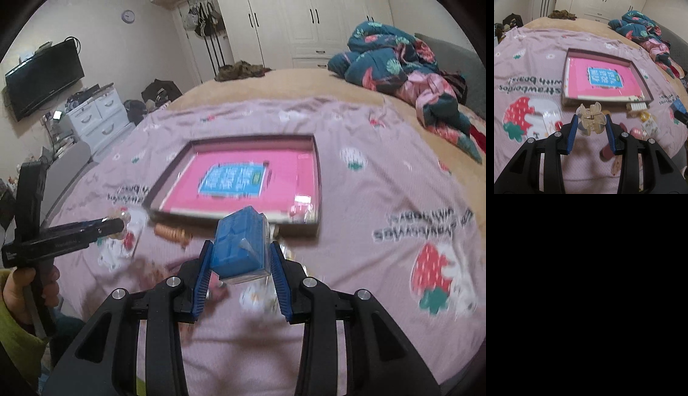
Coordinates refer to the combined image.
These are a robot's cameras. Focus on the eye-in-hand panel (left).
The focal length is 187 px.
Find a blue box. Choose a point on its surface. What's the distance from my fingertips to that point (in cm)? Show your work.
Where the fingertips would meet: pixel (243, 252), depth ≈ 12.9 cm
Blue box: pixel (239, 246), depth ≈ 10.2 cm
Forward = object depth − fingertip depth = 10.2 − 12.9 = -2.7 cm
Right of the fingertips ≈ -0.2 cm
Down from the fingertips ≈ -1.1 cm
Straight-line distance = √(forward² + right² + down²) = √((-2.7)² + (-0.2)² + (-1.1)²) = 2.9 cm
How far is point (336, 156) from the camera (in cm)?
33.8
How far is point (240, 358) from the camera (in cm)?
14.8
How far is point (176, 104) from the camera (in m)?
1.01
